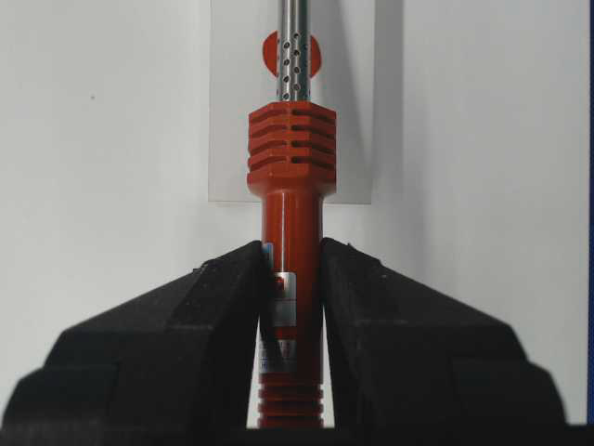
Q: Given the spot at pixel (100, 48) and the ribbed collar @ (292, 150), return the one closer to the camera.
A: The ribbed collar @ (292, 150) is closest.
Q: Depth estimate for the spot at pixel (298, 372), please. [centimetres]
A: That's 14.5 cm.
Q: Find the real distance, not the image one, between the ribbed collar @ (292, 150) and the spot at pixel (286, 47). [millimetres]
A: It comes to 31 mm.
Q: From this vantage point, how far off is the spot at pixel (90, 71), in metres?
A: 0.215 m or so.
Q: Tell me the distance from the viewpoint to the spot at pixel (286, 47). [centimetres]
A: Estimated at 16.4 cm.
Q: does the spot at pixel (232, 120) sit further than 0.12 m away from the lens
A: yes
